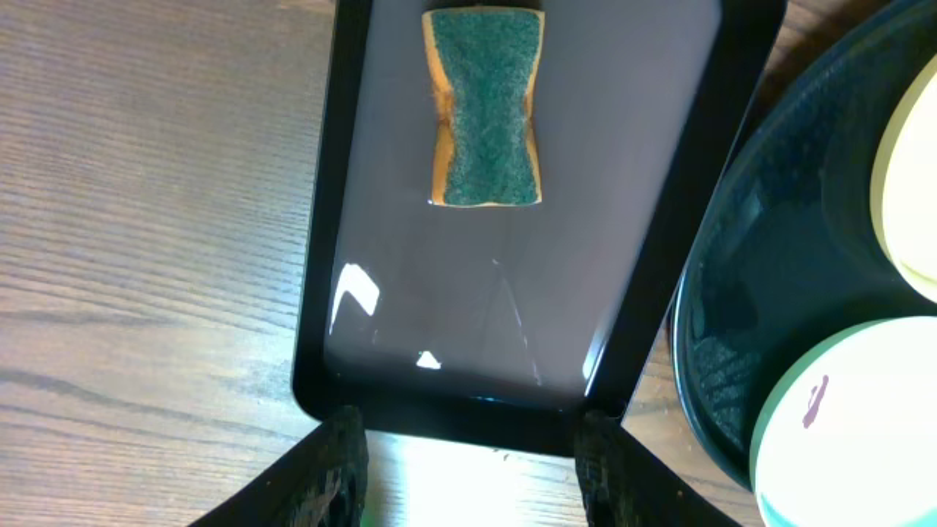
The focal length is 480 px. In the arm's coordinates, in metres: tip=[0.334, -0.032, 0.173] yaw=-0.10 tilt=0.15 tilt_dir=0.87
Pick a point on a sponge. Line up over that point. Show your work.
Sponge: at (483, 38)
Spot straight below the gripper: (442, 220)
Offset right in the image ≈ 0.017 m
Offset up in the image ≈ 0.089 m
Image right, in the arm's axes = (cos(yaw), sin(yaw)) = (cos(-0.10), sin(-0.10)) = (0.995, -0.100)
Image up, in the arm's axes = (-sin(yaw), cos(yaw)) = (0.100, 0.995)
Move = offset right × image right + offset up × image up = 0.017 × (0.995, -0.100) + 0.089 × (0.100, 0.995) = (0.026, 0.087) m
Goal = tip + move = (0.334, -0.032) + (0.026, 0.087) = (0.360, 0.055) m
Distance to move = √(0.026² + 0.087²) = 0.091 m
Lined up before moving (within 0.02 m)? 0.091 ≥ 0.02, so no
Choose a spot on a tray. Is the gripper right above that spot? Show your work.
Tray: at (641, 97)
Spot straight below the gripper: (442, 220)
Offset right in the image ≈ 0.104 m
Offset up in the image ≈ 0.067 m
Image right, in the arm's axes = (cos(yaw), sin(yaw)) = (cos(-0.10), sin(-0.10)) = (0.995, -0.100)
Image up, in the arm's axes = (-sin(yaw), cos(yaw)) = (0.100, 0.995)
Move = offset right × image right + offset up × image up = 0.104 × (0.995, -0.100) + 0.067 × (0.100, 0.995) = (0.110, 0.056) m
Goal = tip + move = (0.334, -0.032) + (0.110, 0.056) = (0.444, 0.024) m
Distance to move = √(0.110² + 0.056²) = 0.123 m
Lined up (within 0.02 m)? 0.123 ≥ 0.02, so no
